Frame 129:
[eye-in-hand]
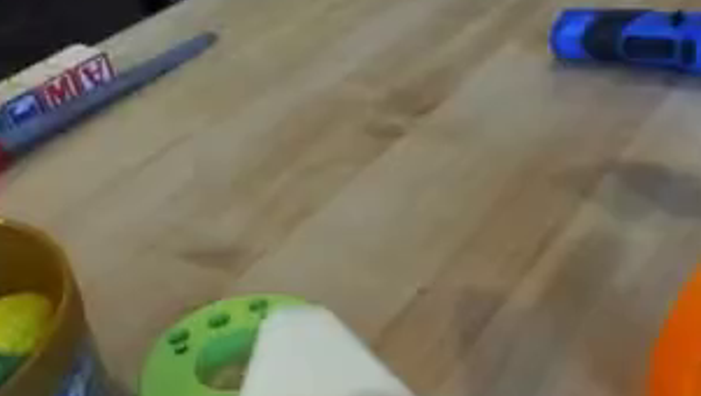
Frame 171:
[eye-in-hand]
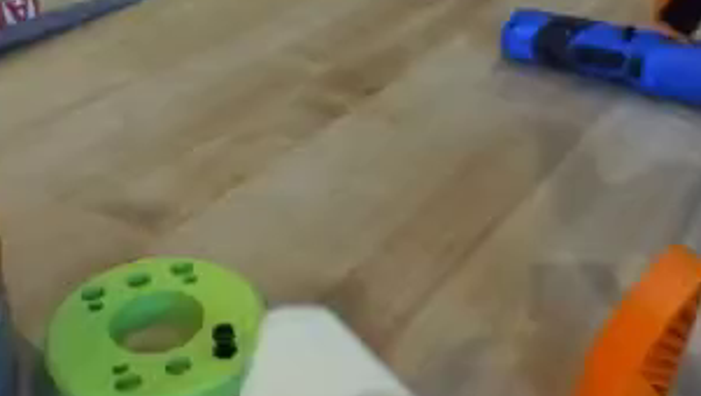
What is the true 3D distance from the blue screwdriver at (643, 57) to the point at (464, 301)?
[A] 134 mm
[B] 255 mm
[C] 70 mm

[B] 255 mm

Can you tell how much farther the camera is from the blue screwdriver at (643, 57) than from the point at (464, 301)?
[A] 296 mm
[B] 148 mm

[B] 148 mm

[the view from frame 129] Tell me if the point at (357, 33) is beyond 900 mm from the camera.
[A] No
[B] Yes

[A] No

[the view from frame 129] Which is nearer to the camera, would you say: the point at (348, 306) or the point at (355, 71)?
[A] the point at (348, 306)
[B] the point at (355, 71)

[A] the point at (348, 306)

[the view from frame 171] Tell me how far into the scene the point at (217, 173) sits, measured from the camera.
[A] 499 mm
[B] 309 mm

[A] 499 mm

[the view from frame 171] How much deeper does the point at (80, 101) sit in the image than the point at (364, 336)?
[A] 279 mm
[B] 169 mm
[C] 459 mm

[B] 169 mm

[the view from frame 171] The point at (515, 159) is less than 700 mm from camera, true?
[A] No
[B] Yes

[B] Yes

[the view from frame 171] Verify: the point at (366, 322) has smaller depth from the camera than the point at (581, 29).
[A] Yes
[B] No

[A] Yes

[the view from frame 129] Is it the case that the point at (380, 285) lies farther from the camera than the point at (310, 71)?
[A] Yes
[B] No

[B] No

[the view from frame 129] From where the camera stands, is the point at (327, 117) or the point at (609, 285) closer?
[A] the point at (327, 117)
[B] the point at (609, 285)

[B] the point at (609, 285)

